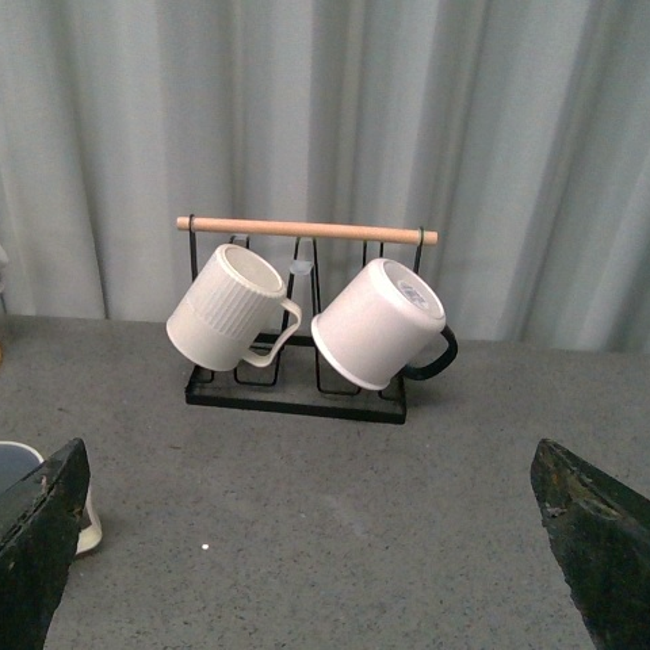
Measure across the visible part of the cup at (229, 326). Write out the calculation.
True size ≈ 11.4 cm
Endpoints: (203, 365), (272, 267)
Size in the image = √((272 - 203)² + (365 - 267)²) = 120 px
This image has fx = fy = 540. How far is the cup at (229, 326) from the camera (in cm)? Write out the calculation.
Distance = focal length × true size / size in the image = 540 × 11.4 / 120 = 51.3 cm
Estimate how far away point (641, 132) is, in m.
0.55
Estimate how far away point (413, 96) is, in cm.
55.2
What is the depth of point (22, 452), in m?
0.37
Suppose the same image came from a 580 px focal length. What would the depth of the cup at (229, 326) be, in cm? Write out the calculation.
Distance = focal length × true size / size in the image = 580 × 11.4 / 120 = 55.1 cm
